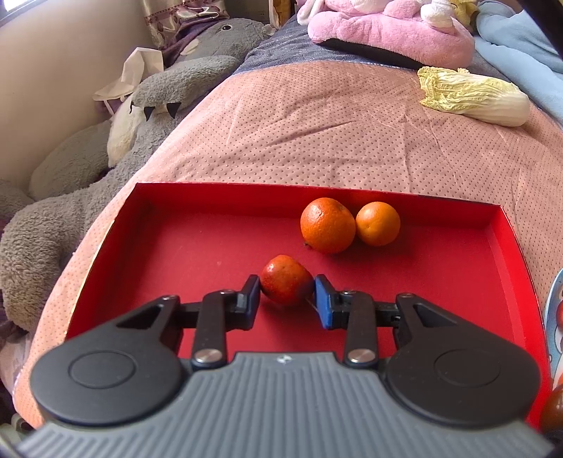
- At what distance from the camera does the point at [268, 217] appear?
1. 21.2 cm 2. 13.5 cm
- 1.
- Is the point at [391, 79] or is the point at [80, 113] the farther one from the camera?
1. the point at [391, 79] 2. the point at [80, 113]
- 2.
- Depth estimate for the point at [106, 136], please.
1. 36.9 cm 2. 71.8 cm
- 2.
